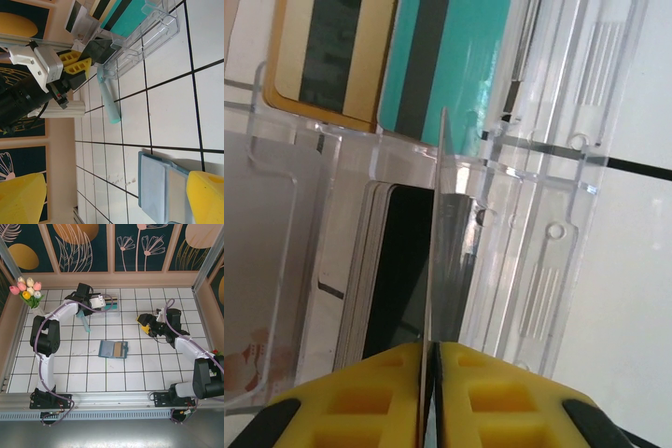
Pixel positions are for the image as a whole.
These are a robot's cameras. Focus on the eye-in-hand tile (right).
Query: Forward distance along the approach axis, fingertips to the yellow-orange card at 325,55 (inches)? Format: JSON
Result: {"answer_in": 1.6}
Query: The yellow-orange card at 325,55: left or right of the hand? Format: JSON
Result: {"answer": "left"}
